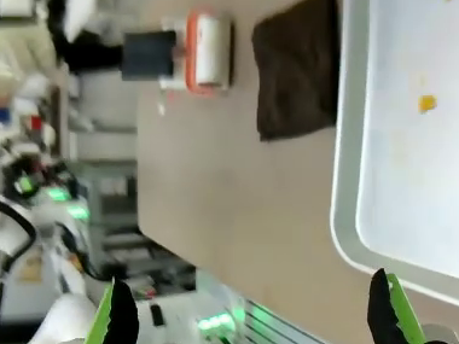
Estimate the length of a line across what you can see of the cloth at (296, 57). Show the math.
True size ≈ 16.8 cm
Edge pixels: (294, 5), (301, 134)
Size in pixels = √((301 - 294)² + (134 - 5)²) = 129 px
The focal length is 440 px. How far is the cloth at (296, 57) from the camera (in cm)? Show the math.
Depth = focal length × true size / size in pixels = 440 × 16.8 / 129 = 57.3 cm
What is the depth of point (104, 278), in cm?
231.6
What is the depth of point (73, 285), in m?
2.53
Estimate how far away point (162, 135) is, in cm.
97.3
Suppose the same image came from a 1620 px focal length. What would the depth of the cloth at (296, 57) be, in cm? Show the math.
Depth = focal length × true size / size in pixels = 1620 × 16.8 / 129 = 211.0 cm
